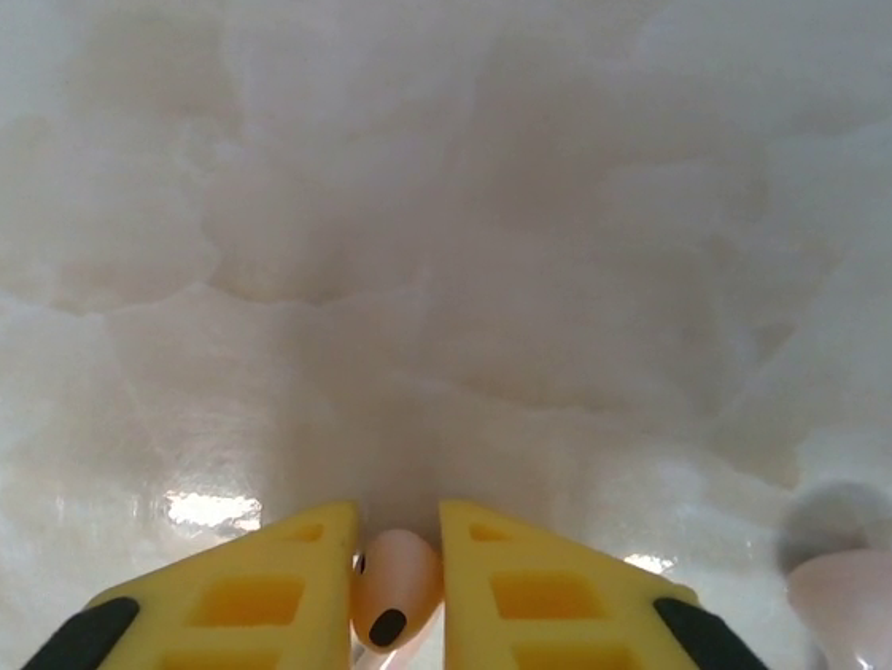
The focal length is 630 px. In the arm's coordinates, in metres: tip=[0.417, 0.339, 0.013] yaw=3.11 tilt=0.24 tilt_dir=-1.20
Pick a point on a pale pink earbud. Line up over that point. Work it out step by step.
Pale pink earbud: pixel (399, 575)
Going straight down, the gripper lands at: (398, 531)
Gap right in the picture ≈ 0.001 m
Gap up in the picture ≈ -0.003 m
Picture right, in the arm's axes = (cos(yaw), sin(yaw)) = (cos(3.11), sin(3.11)) = (-1.000, 0.032)
Picture up, in the arm's axes = (-sin(yaw), cos(yaw)) = (-0.032, -1.000)
Move = gap right × picture right + gap up × picture up = 0.001 × (-1.000, 0.032) + (-0.003) × (-0.032, -1.000) = (-0.001, 0.003) m
New position = tip + move = (0.417, 0.339) + (-0.001, 0.003) = (0.416, 0.342) m
Distance to move = √((-0.001)² + 0.003²) = 0.003 m
Lined up before the move (within 0.02 m)? 0.003 < 0.02, so yes
